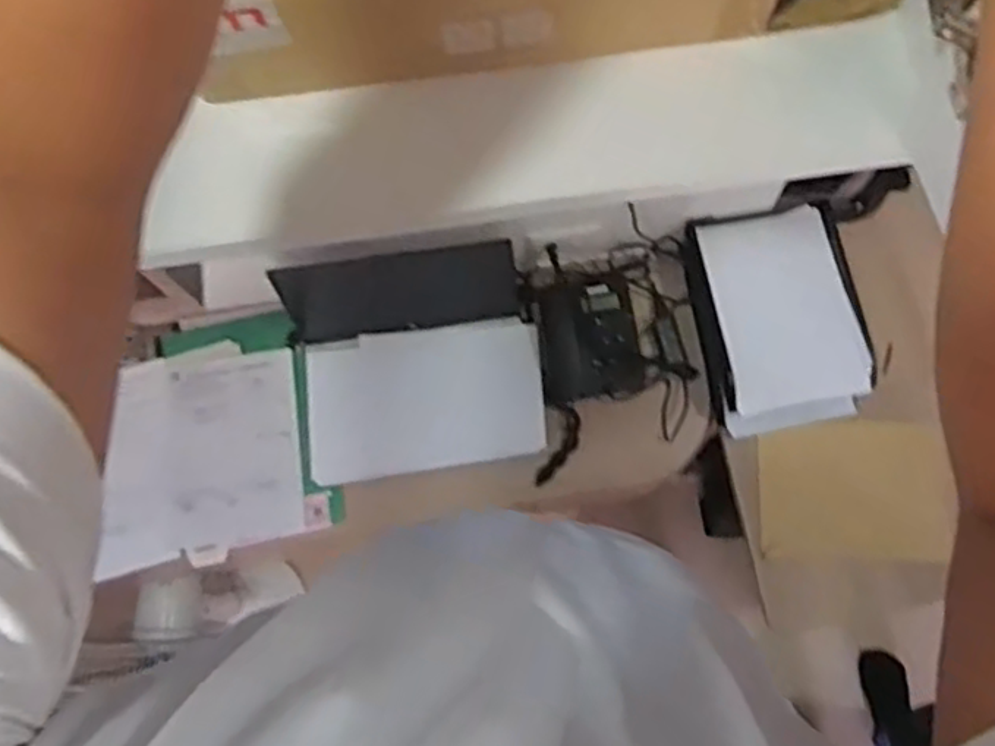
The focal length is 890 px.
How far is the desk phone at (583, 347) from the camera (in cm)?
145.8
